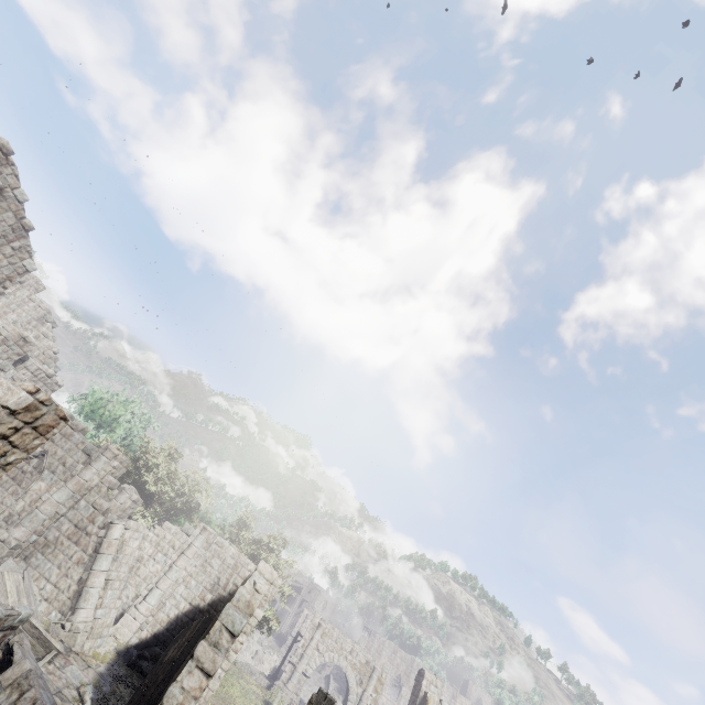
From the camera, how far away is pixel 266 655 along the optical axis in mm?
49625

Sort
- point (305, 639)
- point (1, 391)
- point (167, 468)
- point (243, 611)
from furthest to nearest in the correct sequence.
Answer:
point (305, 639) > point (167, 468) > point (243, 611) > point (1, 391)

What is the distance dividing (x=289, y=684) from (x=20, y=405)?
115 ft

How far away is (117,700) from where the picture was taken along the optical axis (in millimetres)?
12562

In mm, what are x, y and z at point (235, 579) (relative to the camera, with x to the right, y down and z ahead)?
(-6760, 13108, 20312)

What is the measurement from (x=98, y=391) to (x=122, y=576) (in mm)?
20393

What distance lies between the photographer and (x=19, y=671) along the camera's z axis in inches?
300

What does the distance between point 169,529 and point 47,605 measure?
6656 millimetres

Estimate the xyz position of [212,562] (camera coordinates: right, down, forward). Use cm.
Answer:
(-820, 1225, 2058)

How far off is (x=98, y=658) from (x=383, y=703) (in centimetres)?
5648

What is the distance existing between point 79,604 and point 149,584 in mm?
5469

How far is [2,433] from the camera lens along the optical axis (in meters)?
5.25

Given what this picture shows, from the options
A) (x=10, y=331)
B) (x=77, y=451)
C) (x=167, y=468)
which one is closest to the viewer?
(x=77, y=451)

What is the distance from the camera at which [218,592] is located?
1986cm

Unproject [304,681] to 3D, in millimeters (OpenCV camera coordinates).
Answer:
(-3953, 27124, 29078)

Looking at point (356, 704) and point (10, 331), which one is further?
point (356, 704)

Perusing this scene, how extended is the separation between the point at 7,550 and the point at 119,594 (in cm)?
485

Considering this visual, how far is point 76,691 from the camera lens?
11.5 meters

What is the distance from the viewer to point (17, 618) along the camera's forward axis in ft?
26.2

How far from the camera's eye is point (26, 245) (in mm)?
18406

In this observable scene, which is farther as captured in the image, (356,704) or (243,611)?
(356,704)

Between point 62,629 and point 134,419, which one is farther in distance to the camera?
point 134,419

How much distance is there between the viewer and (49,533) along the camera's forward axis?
52.1ft
